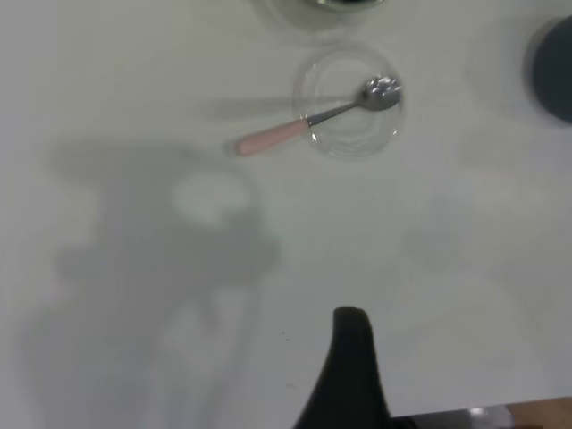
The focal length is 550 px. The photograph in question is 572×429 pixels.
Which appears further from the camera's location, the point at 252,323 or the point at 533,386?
the point at 533,386

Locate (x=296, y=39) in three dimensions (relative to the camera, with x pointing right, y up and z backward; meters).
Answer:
(0.003, 0.141, -0.427)

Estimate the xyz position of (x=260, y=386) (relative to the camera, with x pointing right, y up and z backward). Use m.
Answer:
(-0.025, -0.131, -0.435)

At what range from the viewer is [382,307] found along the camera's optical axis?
1.491 feet

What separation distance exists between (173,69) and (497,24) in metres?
0.270

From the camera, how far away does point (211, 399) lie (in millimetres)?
427

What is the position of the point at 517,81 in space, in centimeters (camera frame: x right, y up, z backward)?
(19.1, 11.8, -46.9)

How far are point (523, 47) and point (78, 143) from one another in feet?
1.207

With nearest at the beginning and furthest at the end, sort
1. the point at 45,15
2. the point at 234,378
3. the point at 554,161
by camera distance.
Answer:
1. the point at 45,15
2. the point at 234,378
3. the point at 554,161

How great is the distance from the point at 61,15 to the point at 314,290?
10.82 inches

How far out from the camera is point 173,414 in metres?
0.421

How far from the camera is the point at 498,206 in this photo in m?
0.472

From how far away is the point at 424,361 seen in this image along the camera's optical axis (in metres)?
0.466

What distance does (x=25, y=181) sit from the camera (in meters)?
0.389

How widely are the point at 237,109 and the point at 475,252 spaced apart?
0.234m

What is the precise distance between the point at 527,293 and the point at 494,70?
0.640 ft

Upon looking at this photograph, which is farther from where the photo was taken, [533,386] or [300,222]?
[533,386]

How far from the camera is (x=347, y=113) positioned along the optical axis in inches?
17.22

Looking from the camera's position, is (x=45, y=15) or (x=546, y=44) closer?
(x=45, y=15)

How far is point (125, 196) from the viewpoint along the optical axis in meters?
0.404

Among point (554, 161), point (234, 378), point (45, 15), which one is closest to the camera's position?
point (45, 15)

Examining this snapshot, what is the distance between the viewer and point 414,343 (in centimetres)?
46.3

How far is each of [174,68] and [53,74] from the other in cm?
8.4
